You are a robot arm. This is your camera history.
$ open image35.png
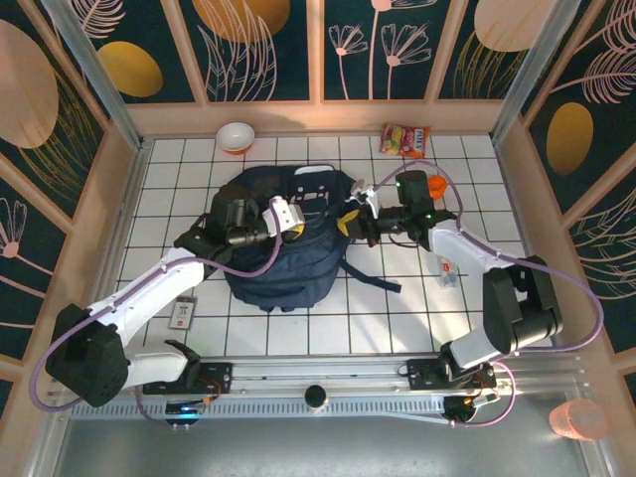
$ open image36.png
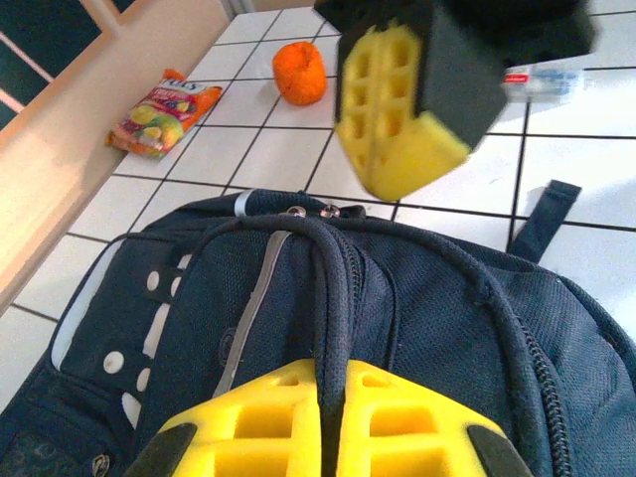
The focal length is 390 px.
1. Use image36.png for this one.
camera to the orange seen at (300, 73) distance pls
approx. 46.5 cm
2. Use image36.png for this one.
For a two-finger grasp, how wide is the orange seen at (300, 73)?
approx. 6.4 cm
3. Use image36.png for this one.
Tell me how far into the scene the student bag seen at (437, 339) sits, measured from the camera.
approx. 9.7 cm
